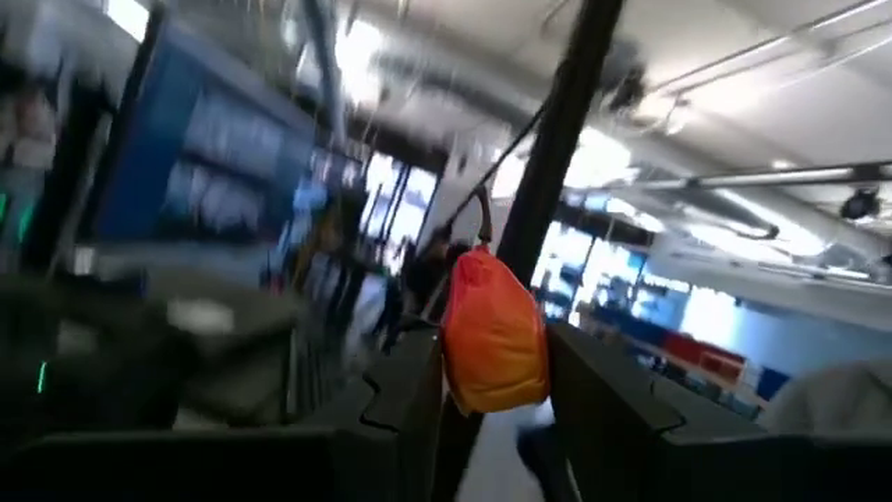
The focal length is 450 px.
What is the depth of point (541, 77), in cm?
374.0
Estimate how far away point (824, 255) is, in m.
4.424
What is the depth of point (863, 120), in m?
2.915
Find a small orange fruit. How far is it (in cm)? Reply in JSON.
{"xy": [491, 335], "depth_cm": 10.1}
